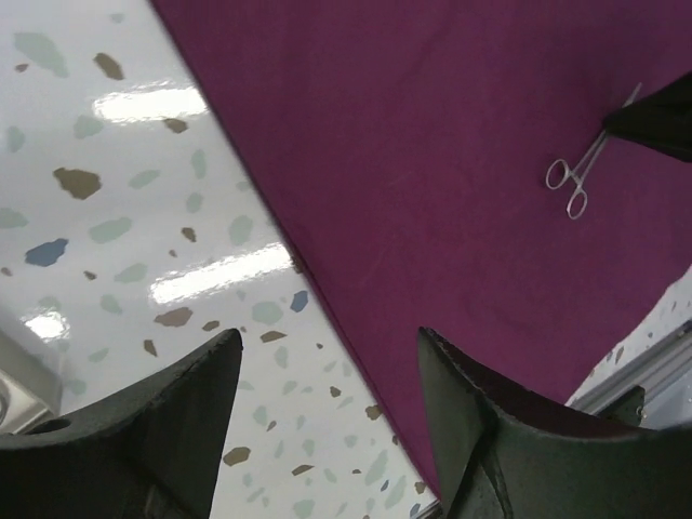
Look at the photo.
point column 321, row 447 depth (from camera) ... 33.1 cm
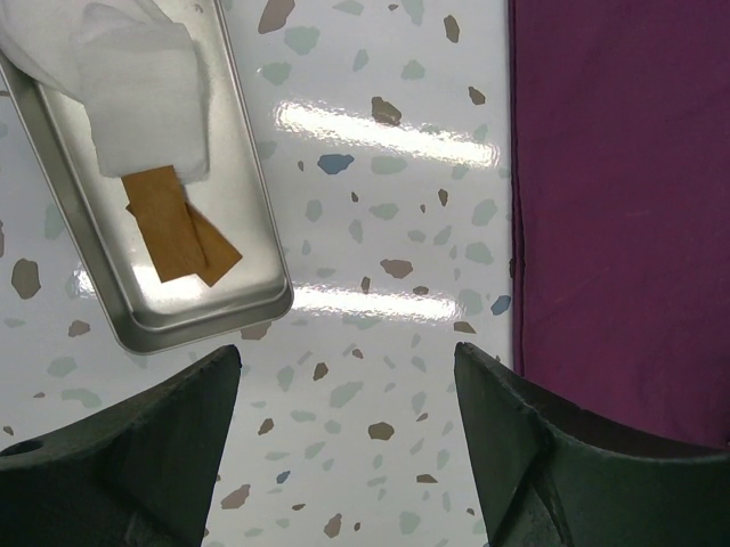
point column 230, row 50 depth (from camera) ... 21.3 cm
